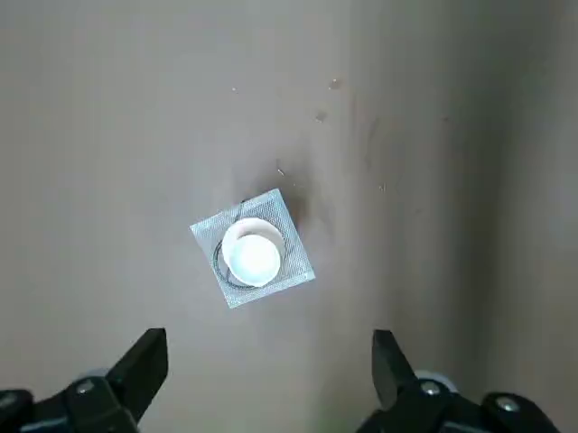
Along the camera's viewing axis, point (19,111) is 57.2 cm out.
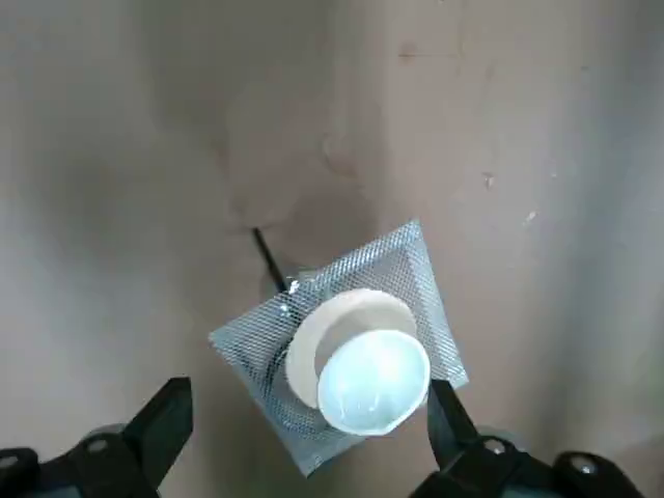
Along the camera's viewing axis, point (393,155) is 34.6 cm out.
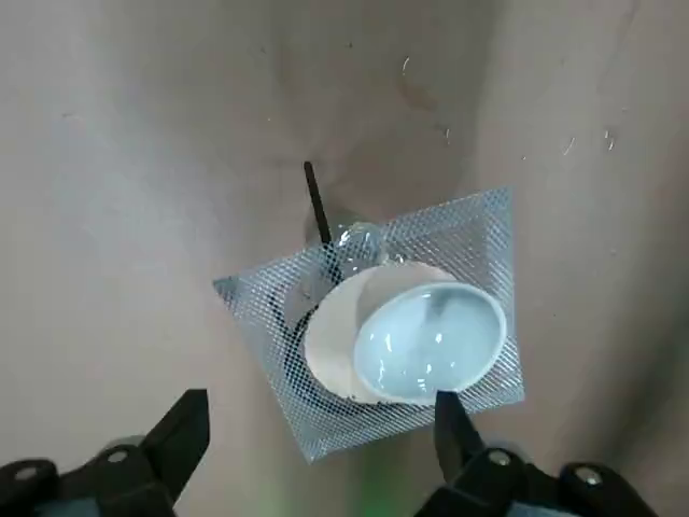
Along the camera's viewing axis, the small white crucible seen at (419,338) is 17.6 cm out.
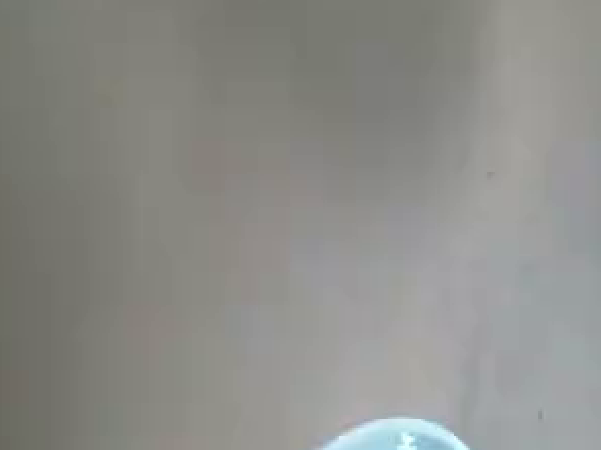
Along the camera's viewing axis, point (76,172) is 31.4 cm out.
